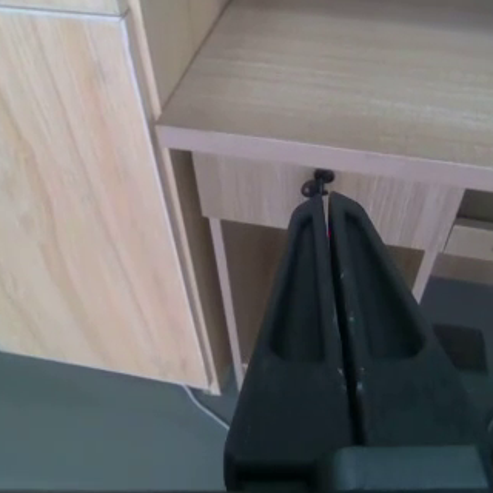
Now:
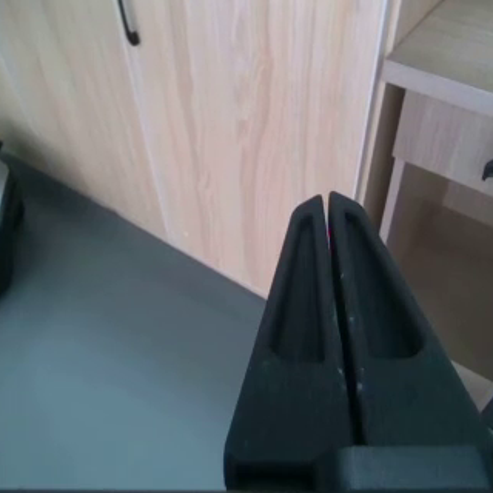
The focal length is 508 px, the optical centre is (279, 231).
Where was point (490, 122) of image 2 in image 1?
[289, 167]
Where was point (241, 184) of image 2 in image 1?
[52, 277]
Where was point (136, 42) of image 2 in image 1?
out of view
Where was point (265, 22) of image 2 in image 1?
[3, 108]
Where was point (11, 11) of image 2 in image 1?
out of view
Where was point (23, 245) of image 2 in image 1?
out of view
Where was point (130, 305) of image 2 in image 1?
out of view
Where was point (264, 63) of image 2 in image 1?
[22, 152]
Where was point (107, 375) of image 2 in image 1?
out of view
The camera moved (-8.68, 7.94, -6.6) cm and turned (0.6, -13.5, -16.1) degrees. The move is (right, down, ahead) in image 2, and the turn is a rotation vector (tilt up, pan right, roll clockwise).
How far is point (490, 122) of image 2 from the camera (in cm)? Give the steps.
Same point in image 1: (289, 167)
Lens distortion: small
With the camera's turn undone = (289, 167) rotated by (-0.6, 13.5, 16.1) degrees = (427, 193)
Shift in y = 193 − 122 = 71 px
Pixels from centre = 193 − 231 = -38 px
Depth = (focal length × move down − pixels from centre × move ahead) ÷ shift = (508 × 7.94 − (-38) × (-6.6)) ÷ 71 = (4033.52 − 250.8) ÷ 71 = 3782.72 ÷ 71 = 53.3 cm
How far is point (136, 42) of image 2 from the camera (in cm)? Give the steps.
Same point in image 1: out of view, so can't triangulate
Depth ≈ 70.4 cm
